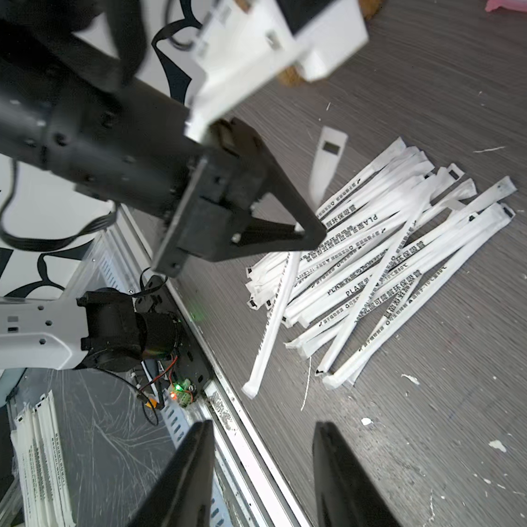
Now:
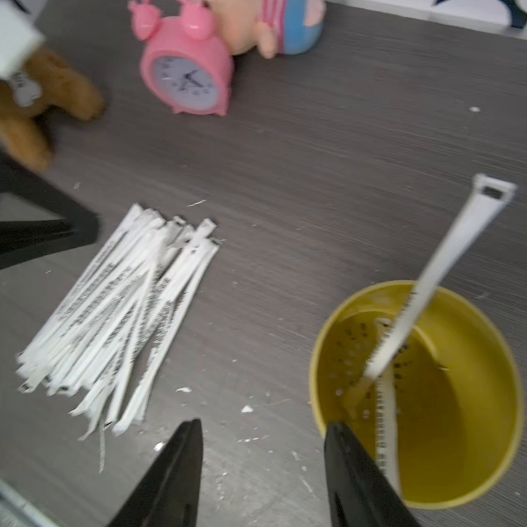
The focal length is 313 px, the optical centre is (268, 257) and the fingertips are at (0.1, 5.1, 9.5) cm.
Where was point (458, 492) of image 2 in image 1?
out of view
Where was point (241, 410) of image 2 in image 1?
[489, 443]
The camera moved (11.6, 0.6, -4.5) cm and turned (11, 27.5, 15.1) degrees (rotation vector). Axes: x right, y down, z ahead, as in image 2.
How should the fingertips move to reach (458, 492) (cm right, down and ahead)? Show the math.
Match in image 1: out of view, so can't triangulate
Depth ≈ 17.7 cm
Right of the camera ≈ 10.9 cm
Down from the camera ≈ 12.4 cm
From the fingertips = (right, down, depth) − fingertips = (10.9, 12.4, 17.7) − (0.1, 5.1, 9.5) = (10.8, 7.3, 8.2) cm
Is that point where the fingertips would close? no
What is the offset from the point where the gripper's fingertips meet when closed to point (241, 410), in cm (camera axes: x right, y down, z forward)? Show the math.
Match in image 1: (489, 443)
Lens distortion: small
With the camera's turn undone = (489, 443) rotated by (-11, -27.5, -15.1) degrees = (364, 439)
Parallax in x = 364 − 241 = 123 px
Pixels from centre = 364 − 268 = 96 px
Depth = (focal length × move right − pixels from centre × move ahead) / parallax = (313 × 11.6 − 96 × (-4.5)) / 123 = (3630.8 − (-432)) / 123 = 4062.8 / 123 = 33.0 cm
Right of the camera ≈ -2.8 cm
Down from the camera ≈ 15.0 cm
From the fingertips = (right, down, depth) − fingertips = (-2.8, 15.0, 33.0) − (0.1, 5.1, 9.5) = (-2.9, 9.9, 23.5) cm
Is that point where the fingertips would close? no
